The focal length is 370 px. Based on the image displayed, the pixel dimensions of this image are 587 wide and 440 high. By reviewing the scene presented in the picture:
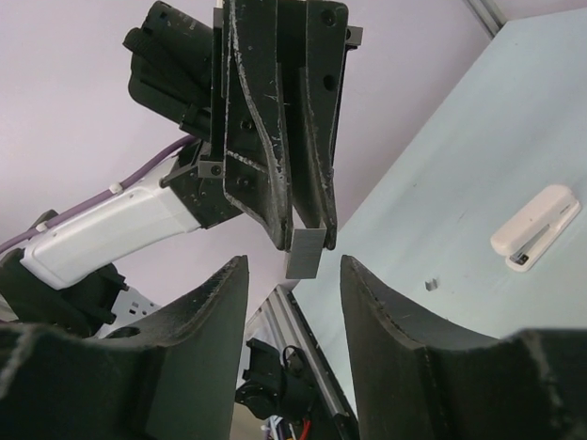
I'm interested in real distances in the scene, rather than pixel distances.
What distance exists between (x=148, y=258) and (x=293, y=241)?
26.87 inches

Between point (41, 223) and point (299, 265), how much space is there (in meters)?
0.34

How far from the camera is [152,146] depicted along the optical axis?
0.67m

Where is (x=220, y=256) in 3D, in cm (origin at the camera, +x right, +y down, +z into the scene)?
(-15.5, 7.7, 78.7)

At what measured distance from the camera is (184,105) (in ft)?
0.83

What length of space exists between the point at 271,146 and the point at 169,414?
0.371 feet

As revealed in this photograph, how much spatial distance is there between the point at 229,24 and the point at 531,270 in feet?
1.36

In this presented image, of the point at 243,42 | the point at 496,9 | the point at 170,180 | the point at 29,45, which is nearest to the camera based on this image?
the point at 243,42

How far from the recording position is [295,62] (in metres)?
0.18

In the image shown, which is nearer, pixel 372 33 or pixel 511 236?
pixel 511 236

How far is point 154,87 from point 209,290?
0.20 m

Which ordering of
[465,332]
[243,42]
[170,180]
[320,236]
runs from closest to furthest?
[465,332] < [320,236] < [243,42] < [170,180]

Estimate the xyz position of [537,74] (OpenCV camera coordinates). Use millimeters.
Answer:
(387, -230, 573)

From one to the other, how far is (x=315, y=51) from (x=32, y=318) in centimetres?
37.1

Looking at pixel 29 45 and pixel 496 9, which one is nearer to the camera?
pixel 29 45

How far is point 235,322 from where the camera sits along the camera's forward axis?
0.374ft

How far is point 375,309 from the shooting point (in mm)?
89

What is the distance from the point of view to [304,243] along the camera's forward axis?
142 millimetres

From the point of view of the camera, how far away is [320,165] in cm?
15.6

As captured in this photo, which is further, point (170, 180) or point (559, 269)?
point (559, 269)

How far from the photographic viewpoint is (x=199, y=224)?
0.33m

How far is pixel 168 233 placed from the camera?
0.34 m

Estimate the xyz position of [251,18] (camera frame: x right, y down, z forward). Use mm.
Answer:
(-19, -93, 169)
